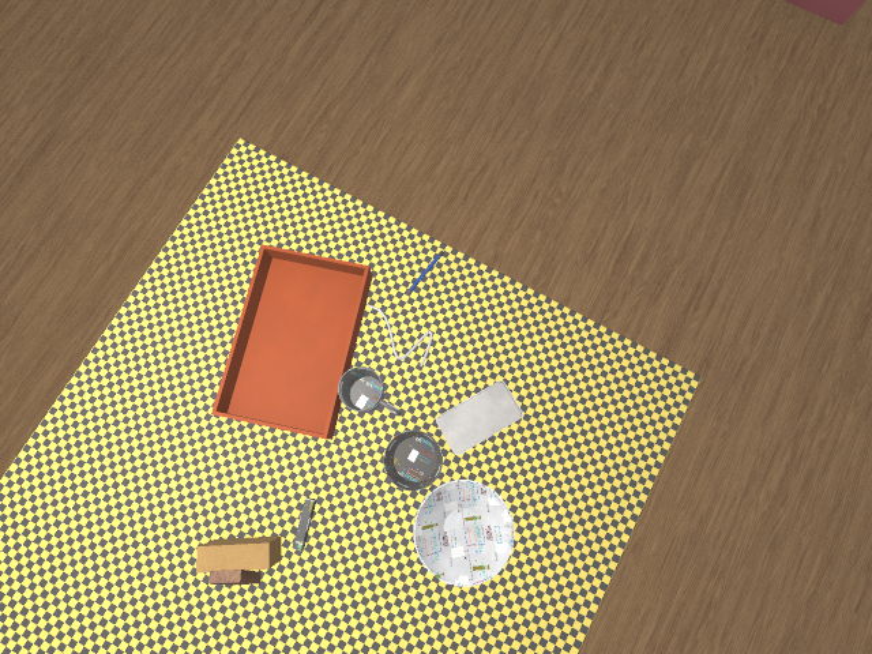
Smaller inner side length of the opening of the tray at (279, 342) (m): 0.188
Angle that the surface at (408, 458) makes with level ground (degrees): 0
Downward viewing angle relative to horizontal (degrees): 77
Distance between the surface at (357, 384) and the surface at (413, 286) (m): 0.209
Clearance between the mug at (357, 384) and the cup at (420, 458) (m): 0.032
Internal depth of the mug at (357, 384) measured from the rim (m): 0.089
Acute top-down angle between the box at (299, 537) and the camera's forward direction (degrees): 13
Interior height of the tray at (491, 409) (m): 0.012
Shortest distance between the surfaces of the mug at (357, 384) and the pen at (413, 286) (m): 0.160
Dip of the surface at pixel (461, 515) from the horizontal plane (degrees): 2
